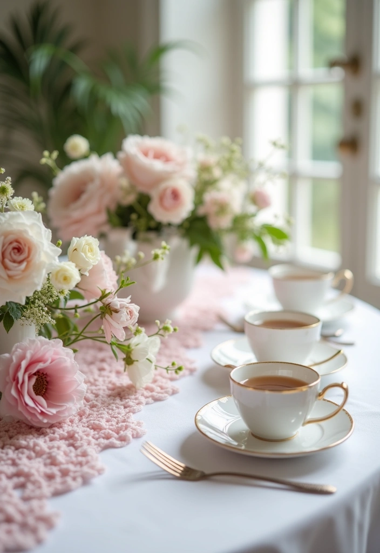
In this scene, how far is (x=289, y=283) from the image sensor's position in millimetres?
1229

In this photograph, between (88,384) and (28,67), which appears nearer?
(88,384)

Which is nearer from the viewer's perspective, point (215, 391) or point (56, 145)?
point (215, 391)

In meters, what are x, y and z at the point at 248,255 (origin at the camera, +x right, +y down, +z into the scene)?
(0.16, -0.06, 1.56)

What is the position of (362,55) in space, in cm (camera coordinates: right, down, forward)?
(57, -73, 194)

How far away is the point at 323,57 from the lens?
229 centimetres

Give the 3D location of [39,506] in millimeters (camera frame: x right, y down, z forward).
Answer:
(-158, 241, 615)

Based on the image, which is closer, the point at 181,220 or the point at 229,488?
the point at 229,488

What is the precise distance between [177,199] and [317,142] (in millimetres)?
1625

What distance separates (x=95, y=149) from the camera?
2.56 m

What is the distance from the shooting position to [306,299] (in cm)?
124

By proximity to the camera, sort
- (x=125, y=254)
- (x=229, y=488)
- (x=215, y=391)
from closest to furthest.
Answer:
(x=229, y=488) < (x=215, y=391) < (x=125, y=254)

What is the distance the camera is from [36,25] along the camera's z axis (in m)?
2.57

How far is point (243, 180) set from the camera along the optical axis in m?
1.47

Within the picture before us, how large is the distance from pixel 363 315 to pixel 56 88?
203cm

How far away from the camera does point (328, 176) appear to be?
2.19 m

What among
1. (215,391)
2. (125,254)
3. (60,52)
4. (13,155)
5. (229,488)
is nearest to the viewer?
(229,488)

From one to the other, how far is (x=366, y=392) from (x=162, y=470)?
38 centimetres

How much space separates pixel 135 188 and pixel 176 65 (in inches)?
57.5

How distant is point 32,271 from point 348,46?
5.36ft

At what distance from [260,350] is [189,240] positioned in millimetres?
403

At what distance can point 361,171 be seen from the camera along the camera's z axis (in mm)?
2004

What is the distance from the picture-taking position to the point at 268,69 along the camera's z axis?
255cm
